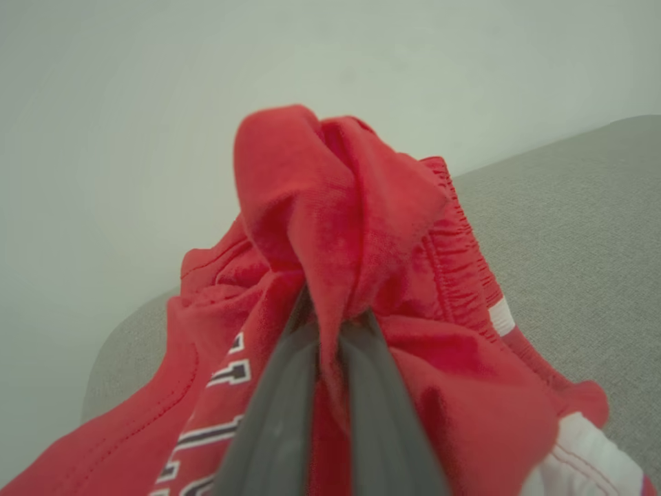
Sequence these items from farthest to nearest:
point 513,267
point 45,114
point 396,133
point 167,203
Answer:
point 396,133 > point 167,203 > point 45,114 > point 513,267

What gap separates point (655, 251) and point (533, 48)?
0.375 meters

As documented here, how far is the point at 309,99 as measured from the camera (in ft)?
1.311

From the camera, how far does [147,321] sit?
30.1 centimetres

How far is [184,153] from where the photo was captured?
0.377 meters

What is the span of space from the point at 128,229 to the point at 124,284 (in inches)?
2.96

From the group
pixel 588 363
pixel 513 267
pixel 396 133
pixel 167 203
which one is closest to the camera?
pixel 588 363

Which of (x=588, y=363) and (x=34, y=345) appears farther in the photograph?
(x=34, y=345)

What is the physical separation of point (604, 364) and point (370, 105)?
1.206 ft

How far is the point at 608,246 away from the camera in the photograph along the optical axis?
0.253 metres

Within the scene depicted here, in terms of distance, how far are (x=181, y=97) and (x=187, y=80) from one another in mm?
17

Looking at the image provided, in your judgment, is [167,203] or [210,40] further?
[167,203]

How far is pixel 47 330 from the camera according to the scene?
0.403m

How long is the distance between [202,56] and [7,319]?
1.187 feet

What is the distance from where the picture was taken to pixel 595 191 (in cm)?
31.8

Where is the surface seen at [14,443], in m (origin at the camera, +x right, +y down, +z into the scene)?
(-0.450, 0.276, 0.453)

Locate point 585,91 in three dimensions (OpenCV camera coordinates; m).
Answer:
(0.433, -0.266, 0.555)

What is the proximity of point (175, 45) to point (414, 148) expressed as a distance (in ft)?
1.015

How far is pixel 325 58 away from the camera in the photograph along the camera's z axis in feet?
1.266

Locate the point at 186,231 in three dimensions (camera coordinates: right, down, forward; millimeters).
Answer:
(-173, -20, 416)

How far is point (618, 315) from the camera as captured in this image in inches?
7.85

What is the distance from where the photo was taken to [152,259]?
416mm

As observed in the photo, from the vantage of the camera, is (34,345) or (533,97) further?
(533,97)
